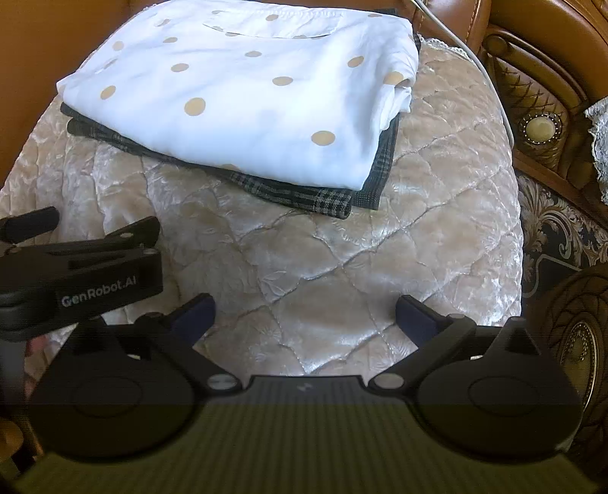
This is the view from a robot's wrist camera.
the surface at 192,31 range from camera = 19.0 cm
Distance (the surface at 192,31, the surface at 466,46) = 27.9 cm
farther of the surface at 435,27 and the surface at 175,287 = the surface at 435,27
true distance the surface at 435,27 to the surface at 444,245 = 25.8 cm
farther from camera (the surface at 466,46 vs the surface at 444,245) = the surface at 466,46
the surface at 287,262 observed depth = 15.3 cm
